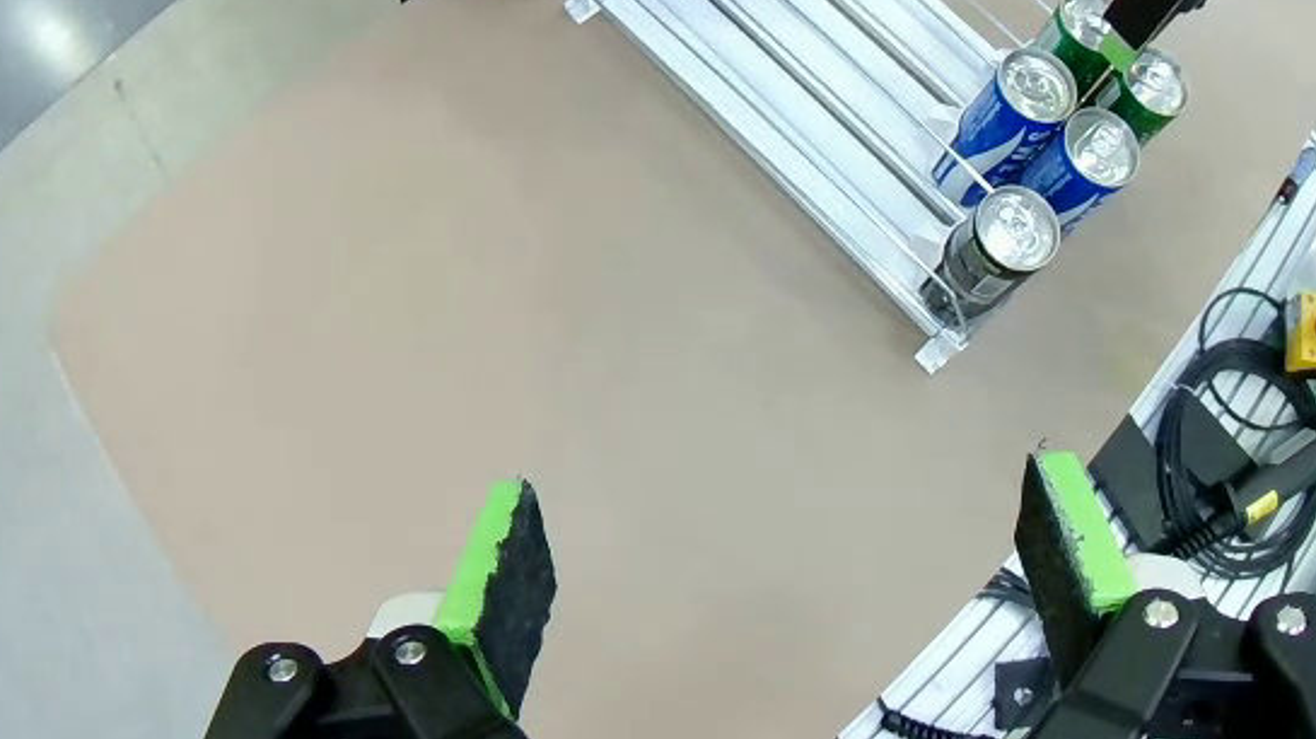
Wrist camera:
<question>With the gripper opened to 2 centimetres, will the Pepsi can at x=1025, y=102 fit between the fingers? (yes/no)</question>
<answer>no</answer>
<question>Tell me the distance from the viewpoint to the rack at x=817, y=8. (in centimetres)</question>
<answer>66.2 centimetres, roughly.</answer>
